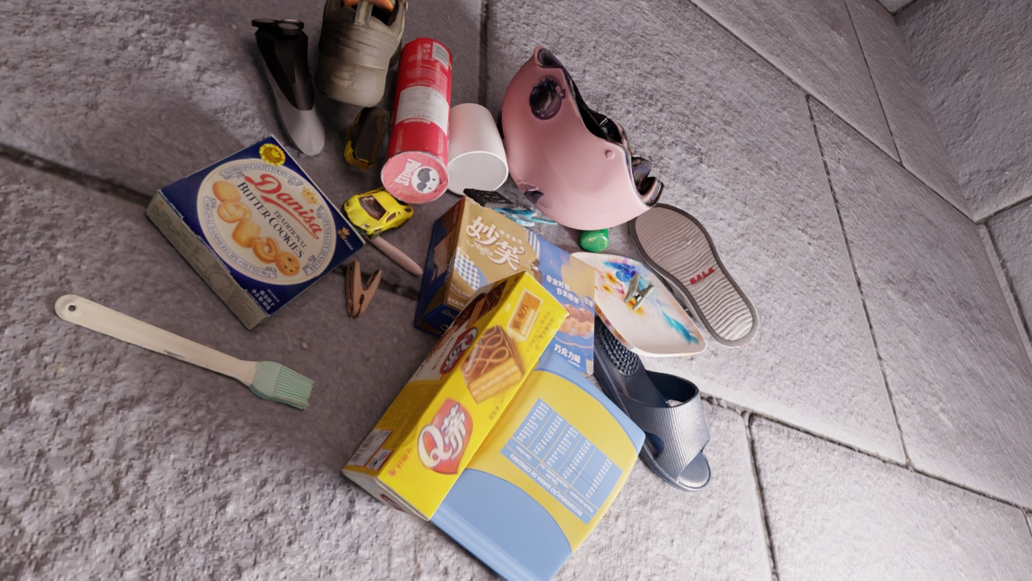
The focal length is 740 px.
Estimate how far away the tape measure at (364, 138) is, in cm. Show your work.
Edge pixels: (377, 106), (359, 168)
Actual size across the line of sight ≈ 7.1 cm
Size in pixels = √((377 - 359)² + (168 - 106)²) = 65 px
Depth = focal length · actual size / size in pixels = 740 · 7.1 / 65 = 80.8 cm
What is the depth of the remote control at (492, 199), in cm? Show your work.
Edge pixels: (463, 191), (514, 206)
Actual size across the line of sight ≈ 6.2 cm
Size in pixels = √((514 - 463)² + (206 - 191)²) = 53 px
Depth = focal length · actual size / size in pixels = 740 · 6.2 / 53 = 86.6 cm
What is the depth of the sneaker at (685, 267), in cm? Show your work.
Edge pixels: (644, 212), (754, 336)
Actual size across the line of sight ≈ 24.9 cm
Size in pixels = √((754 - 644)² + (336 - 212)²) = 166 px
Depth = focal length · actual size / size in pixels = 740 · 24.9 / 166 = 111.0 cm
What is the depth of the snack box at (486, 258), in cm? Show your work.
Edge pixels: (425, 259), (594, 304)
Actual size across the line of sight ≈ 20.3 cm
Size in pixels = √((594 - 425)² + (304 - 259)²) = 175 px
Depth = focal length · actual size / size in pixels = 740 · 20.3 / 175 = 85.8 cm
